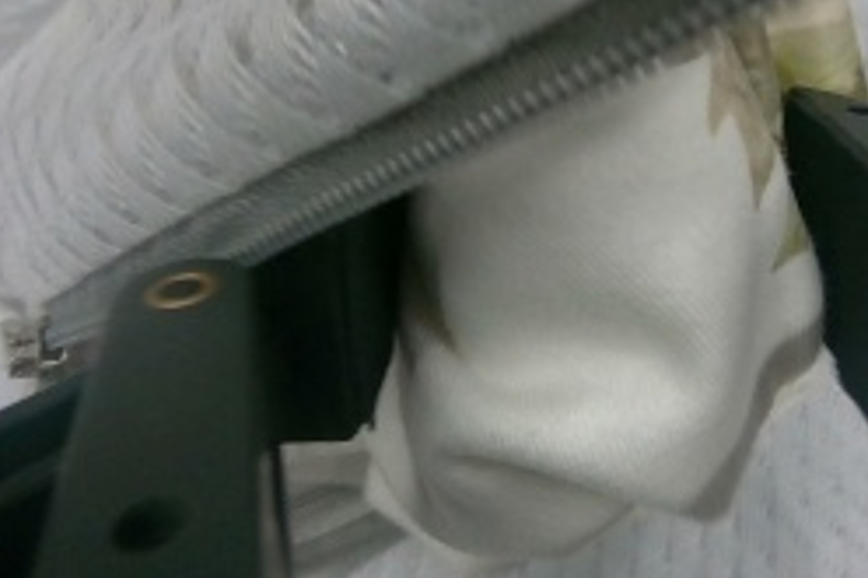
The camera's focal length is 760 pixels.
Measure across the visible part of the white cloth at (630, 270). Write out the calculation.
Physical size ≈ 4.7 cm
Opposite edges: (414, 233), (821, 304)
Size in the image = √((821 − 414)² + (304 − 233)²) = 413 px
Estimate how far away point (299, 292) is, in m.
0.078
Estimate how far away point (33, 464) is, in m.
0.065
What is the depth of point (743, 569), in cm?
13.4
